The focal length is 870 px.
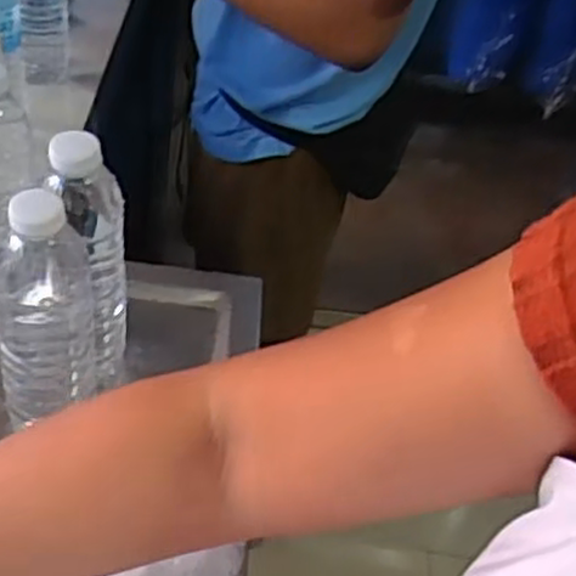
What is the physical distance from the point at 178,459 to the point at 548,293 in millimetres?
177

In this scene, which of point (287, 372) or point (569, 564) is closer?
point (569, 564)

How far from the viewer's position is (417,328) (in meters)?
0.334

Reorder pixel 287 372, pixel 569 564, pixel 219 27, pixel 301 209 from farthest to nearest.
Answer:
1. pixel 301 209
2. pixel 219 27
3. pixel 287 372
4. pixel 569 564

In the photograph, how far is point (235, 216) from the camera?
1011 millimetres

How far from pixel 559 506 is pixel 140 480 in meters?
0.177

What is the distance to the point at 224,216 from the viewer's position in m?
1.008

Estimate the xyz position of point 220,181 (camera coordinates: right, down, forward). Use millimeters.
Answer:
(-79, -124, 1005)

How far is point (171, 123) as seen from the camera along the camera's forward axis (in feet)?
5.609

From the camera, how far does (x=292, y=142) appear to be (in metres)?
0.992

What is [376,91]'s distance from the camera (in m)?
0.969

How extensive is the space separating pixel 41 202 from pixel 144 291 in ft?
0.835

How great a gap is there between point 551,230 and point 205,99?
2.483 ft

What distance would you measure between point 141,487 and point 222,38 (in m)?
0.656

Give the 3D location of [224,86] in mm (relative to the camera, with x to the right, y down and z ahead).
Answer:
(-73, -226, 971)

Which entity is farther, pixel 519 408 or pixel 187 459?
pixel 187 459

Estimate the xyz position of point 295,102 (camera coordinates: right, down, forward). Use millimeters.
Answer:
(7, -202, 953)

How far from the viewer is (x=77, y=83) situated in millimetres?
1010

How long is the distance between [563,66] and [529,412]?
2434 millimetres

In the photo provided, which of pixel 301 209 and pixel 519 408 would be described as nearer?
pixel 519 408

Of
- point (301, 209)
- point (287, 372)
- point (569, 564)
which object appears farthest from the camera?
point (301, 209)

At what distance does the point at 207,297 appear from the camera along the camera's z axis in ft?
2.402

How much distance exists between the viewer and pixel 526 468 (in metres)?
0.338
